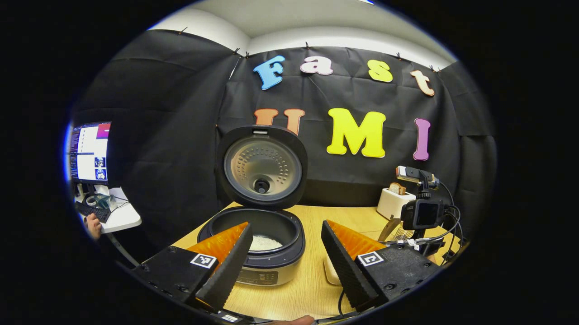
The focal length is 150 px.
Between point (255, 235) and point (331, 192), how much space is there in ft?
1.720

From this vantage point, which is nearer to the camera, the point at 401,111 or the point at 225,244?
the point at 225,244

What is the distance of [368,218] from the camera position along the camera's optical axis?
57.1 cm

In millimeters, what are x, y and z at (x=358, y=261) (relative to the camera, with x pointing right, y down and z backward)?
(43, 67, -60)

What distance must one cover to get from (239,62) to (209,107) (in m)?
0.572

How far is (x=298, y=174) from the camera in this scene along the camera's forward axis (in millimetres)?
324

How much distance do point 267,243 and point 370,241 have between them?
299mm

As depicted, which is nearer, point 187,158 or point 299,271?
point 299,271

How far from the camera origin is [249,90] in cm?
87.6

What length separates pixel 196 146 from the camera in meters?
0.752

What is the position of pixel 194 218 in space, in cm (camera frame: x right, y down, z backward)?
(-61.5, 40.6, -73.3)

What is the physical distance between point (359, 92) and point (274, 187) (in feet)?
2.533

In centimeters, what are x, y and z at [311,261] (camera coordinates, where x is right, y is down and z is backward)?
(6.4, 30.5, -30.7)

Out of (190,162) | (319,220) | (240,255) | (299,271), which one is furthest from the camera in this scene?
(190,162)

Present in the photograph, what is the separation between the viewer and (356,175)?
28.18 inches

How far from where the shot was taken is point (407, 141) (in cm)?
60.6

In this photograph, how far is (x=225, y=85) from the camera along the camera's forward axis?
867mm

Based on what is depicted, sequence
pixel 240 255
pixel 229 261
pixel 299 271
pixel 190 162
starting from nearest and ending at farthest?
pixel 229 261 → pixel 240 255 → pixel 299 271 → pixel 190 162

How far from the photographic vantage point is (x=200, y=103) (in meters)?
0.727

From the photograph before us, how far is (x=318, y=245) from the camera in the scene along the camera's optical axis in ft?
1.273

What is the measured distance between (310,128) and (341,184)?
1.290ft

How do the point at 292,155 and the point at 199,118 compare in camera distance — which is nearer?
the point at 292,155

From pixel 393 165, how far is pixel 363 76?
25.10 inches
